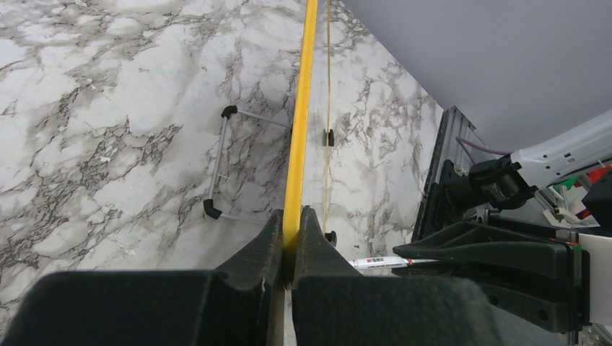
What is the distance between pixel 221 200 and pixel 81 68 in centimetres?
20.6

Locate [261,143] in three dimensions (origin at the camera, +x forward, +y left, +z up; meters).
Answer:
(0.427, 0.065, 0.046)

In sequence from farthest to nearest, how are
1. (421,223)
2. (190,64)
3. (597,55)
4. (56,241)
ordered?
1. (597,55)
2. (421,223)
3. (190,64)
4. (56,241)

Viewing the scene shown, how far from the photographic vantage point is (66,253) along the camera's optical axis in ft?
0.87

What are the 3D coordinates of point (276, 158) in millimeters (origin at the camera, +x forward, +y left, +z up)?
(430, 45, 24)

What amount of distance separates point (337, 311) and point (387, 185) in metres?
0.53

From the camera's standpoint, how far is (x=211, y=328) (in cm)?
3.7

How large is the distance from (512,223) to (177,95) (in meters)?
0.38

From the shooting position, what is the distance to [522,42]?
66.6 cm

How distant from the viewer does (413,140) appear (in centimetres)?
65.4

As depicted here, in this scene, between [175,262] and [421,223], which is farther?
[421,223]

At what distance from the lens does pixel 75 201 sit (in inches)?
11.10

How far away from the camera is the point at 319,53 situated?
589 millimetres

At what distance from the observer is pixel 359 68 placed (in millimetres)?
647

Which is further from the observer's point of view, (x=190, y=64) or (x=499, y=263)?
(x=190, y=64)

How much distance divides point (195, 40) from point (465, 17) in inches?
22.73

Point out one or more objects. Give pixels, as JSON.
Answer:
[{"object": "thin wire stand", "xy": [217, 159]}]

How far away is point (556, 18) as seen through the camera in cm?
61.6
